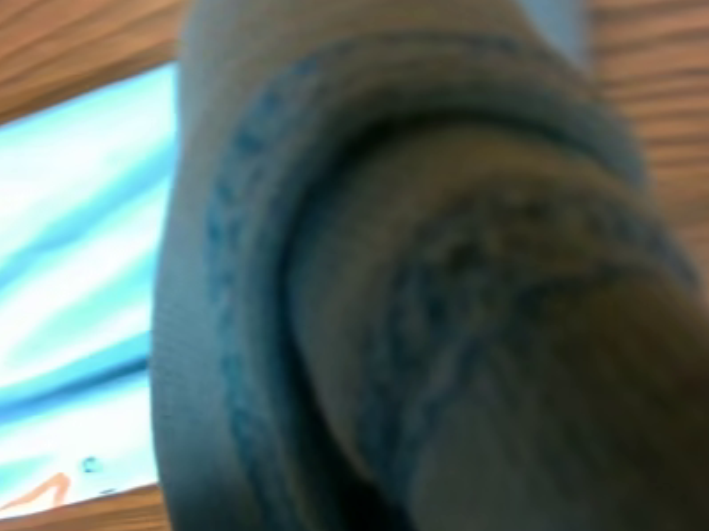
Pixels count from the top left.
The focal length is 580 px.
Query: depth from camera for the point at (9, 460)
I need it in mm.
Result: 267 mm.
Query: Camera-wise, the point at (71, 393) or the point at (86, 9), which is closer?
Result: The point at (86, 9).
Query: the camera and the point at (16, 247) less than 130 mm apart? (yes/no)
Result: No.
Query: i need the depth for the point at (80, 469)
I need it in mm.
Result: 273 mm.
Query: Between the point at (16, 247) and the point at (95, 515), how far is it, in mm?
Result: 163 mm.
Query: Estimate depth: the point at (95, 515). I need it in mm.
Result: 298 mm.
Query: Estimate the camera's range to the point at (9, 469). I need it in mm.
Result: 270 mm.
